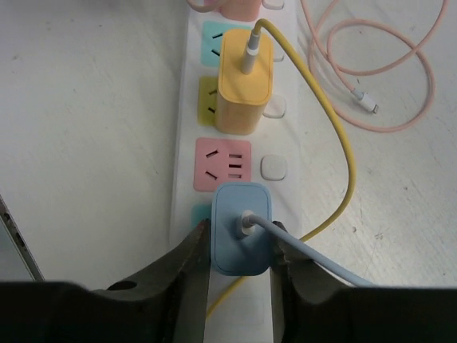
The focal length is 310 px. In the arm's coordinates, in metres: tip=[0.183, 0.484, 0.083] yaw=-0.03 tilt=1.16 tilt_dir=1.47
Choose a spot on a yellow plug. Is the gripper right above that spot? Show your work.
Yellow plug: at (243, 97)
Going straight down, the gripper lands at: (242, 229)
Error right in the picture ≈ -0.002 m
Error up in the picture ≈ 0.064 m
Picture right, in the arm's axes = (cos(yaw), sin(yaw)) = (cos(-0.03), sin(-0.03)) = (1.000, -0.030)
Picture up, in the arm's axes = (-sin(yaw), cos(yaw)) = (0.030, 1.000)
Move = error right × picture right + error up × picture up = -0.002 × (1.000, -0.030) + 0.064 × (0.030, 1.000) = (0.000, 0.064) m
New position = tip + move = (0.183, 0.484) + (0.000, 0.064) = (0.183, 0.548) m
Length of the move = √(0.000² + 0.064²) = 0.064 m
Lined up (within 0.02 m)? 0.064 ≥ 0.02, so no
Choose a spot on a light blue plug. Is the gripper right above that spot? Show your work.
Light blue plug: at (236, 257)
Going straight down, the gripper lands at: (242, 229)
Error right in the picture ≈ -0.004 m
Error up in the picture ≈ -0.014 m
Picture right, in the arm's axes = (cos(yaw), sin(yaw)) = (cos(-0.03), sin(-0.03)) = (1.000, -0.030)
Picture up, in the arm's axes = (-sin(yaw), cos(yaw)) = (0.030, 1.000)
Move = error right × picture right + error up × picture up = -0.004 × (1.000, -0.030) + (-0.014) × (0.030, 1.000) = (-0.004, -0.014) m
New position = tip + move = (0.183, 0.484) + (-0.004, -0.014) = (0.179, 0.470) m
Length of the move = √((-0.004)² + (-0.014)²) = 0.015 m
Lined up (within 0.02 m)? 0.015 < 0.02, so yes
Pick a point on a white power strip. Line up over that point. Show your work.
White power strip: at (240, 323)
Going straight down, the gripper lands at: (242, 229)
Error right in the picture ≈ 0.004 m
Error up in the picture ≈ -0.048 m
Picture right, in the arm's axes = (cos(yaw), sin(yaw)) = (cos(-0.03), sin(-0.03)) = (1.000, -0.030)
Picture up, in the arm's axes = (-sin(yaw), cos(yaw)) = (0.030, 1.000)
Move = error right × picture right + error up × picture up = 0.004 × (1.000, -0.030) + (-0.048) × (0.030, 1.000) = (0.003, -0.048) m
New position = tip + move = (0.183, 0.484) + (0.003, -0.048) = (0.186, 0.436) m
Length of the move = √(0.003² + (-0.048)²) = 0.048 m
Lined up before moving (within 0.02 m)? 0.048 ≥ 0.02, so no
